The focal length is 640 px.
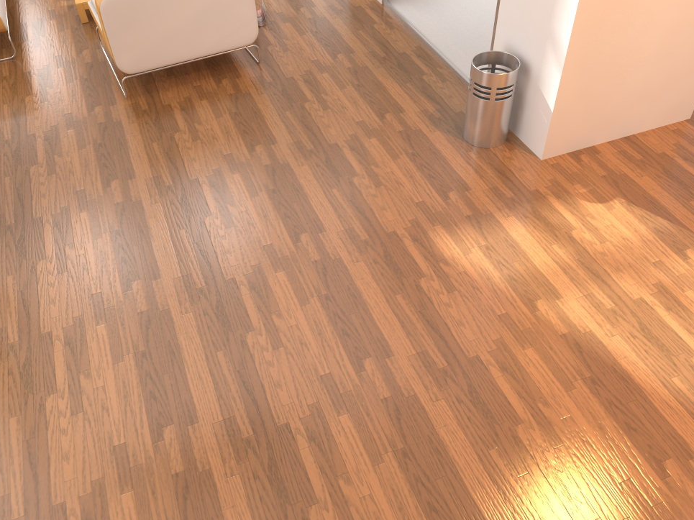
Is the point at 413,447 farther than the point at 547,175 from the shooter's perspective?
No

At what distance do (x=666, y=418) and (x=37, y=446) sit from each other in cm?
230

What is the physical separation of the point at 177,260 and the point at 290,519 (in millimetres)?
1371

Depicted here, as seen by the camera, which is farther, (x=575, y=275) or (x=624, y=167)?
(x=624, y=167)

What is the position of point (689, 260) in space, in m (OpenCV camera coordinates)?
(1.55, 0.00, 2.90)

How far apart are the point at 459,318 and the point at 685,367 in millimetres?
885

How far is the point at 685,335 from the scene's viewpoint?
102 inches

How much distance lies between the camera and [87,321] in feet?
8.98

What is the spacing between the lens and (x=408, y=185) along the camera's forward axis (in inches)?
131

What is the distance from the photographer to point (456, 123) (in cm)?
372

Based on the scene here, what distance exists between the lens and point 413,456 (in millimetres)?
2258

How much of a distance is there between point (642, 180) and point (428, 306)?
4.73 feet

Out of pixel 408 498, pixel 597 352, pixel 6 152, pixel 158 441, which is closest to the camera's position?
pixel 408 498

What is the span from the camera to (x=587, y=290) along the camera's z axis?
278 centimetres

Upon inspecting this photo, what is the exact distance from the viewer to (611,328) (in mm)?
2635

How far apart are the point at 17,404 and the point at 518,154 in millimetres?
2683

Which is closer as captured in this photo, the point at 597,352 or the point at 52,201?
the point at 597,352

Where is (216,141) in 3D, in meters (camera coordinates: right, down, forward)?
(-0.75, -0.68, 3.66)

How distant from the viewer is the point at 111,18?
11.9 feet

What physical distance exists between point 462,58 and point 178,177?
1898 millimetres

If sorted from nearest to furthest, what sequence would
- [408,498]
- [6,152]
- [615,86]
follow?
[408,498] < [615,86] < [6,152]

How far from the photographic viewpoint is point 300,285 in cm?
285

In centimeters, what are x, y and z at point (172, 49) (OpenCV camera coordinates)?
(-107, -128, 389)
